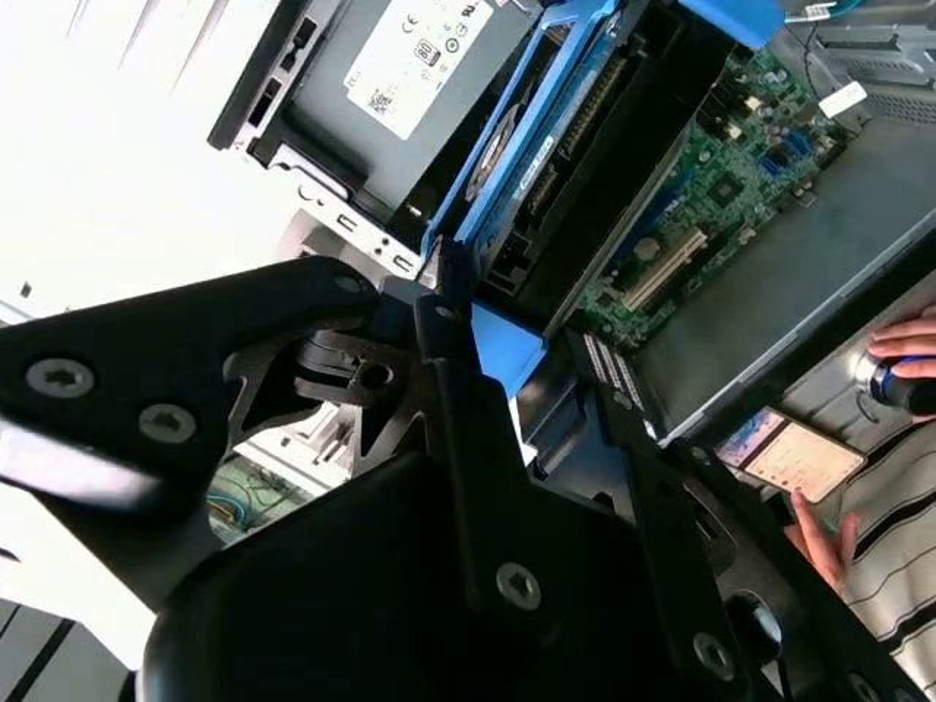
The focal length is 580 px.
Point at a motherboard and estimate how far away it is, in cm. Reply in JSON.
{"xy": [762, 139], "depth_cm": 43.9}
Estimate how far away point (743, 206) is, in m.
0.47
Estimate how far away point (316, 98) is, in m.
0.30
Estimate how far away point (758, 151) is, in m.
0.44
